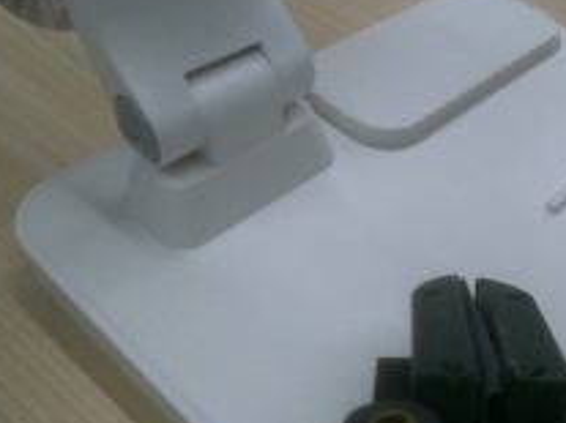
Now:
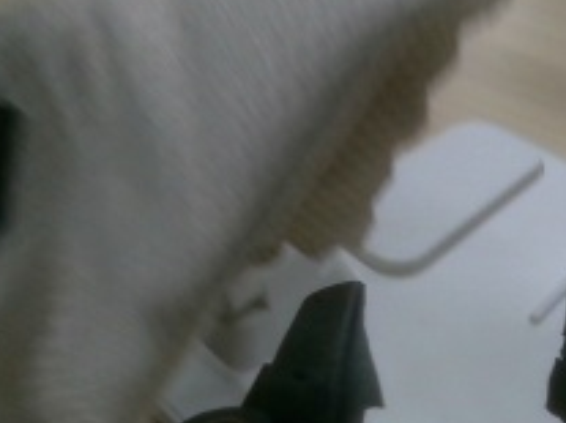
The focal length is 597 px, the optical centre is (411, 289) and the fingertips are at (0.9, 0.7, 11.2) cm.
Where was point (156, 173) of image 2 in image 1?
out of view
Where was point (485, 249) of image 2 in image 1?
[491, 126]
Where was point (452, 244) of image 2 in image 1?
[451, 117]
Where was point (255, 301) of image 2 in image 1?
[192, 154]
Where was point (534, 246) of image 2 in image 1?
[551, 128]
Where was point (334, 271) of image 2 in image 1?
[304, 134]
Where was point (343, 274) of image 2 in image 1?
[317, 140]
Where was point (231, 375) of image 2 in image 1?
[167, 253]
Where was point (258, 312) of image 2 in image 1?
[196, 168]
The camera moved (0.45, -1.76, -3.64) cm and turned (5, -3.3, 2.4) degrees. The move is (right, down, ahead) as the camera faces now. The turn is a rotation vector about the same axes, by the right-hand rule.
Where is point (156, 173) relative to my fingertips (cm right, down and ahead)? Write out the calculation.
Match in image 1: out of view, so can't triangulate
Depth by eye ≈ 9.2 cm
Right of the camera = (x − centre x) × depth ÷ focal length = (156 − 411) × 9.2 ÷ 597 = -3.9 cm
Down from the camera = (y − centre y) × depth ÷ focal length = (173 − 289) × 9.2 ÷ 597 = -1.8 cm
From the fingertips = (right, down, depth) − fingertips = (-3.9, -1.8, 9.2) − (0.9, 0.7, 11.2) = (-4.8, -2.5, -2.0) cm
Between the fingers? no
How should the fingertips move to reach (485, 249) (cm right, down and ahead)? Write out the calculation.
Match in image 1: (491, 126)
Lens distortion: small
With the camera's turn undone = (491, 126) rotated by (-5, 3.3, -2.4) degrees = (519, 176)
Parallax in y = 176 − 249 = -73 px
Pixels from centre = 176 − 289 = -113 px
Depth = (focal length × move down − pixels from centre × move ahead) ÷ parallax = (597 × (-1.76) − (-113) × (-3.64)) ÷ (-73) = (-1050.72 − 411.32) ÷ (-73) = -1462.04 ÷ (-73) = 20.0 cm
Right of the camera = (x − centre x) × depth ÷ focal length = (485 − 411) × 20.0 ÷ 597 = 2.5 cm
Down from the camera = (y − centre y) × depth ÷ focal length = (249 − 289) × 20.0 ÷ 597 = -1.3 cm
From the fingertips = (right, down, depth) − fingertips = (2.5, -1.3, 20.0) − (0.9, 0.7, 11.2) = (1.6, -2.0, 8.8) cm
Between the fingers? no
